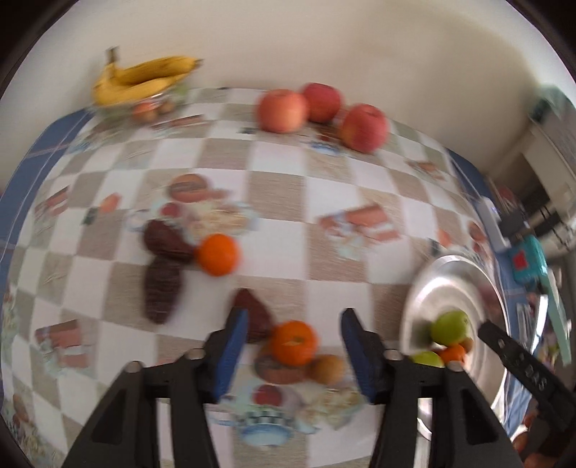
Q1. Depth estimate for the spot at (284, 98), please.
A1. 235 mm.

Q2. Camera distance of the spot at (411, 85)?
A2. 297 mm.

Q3. What's the camera depth reading for the spot at (116, 180)?
A3. 197 mm.

Q4. What's the distance to the spot at (154, 323) from the camera position?
A4. 153 mm.

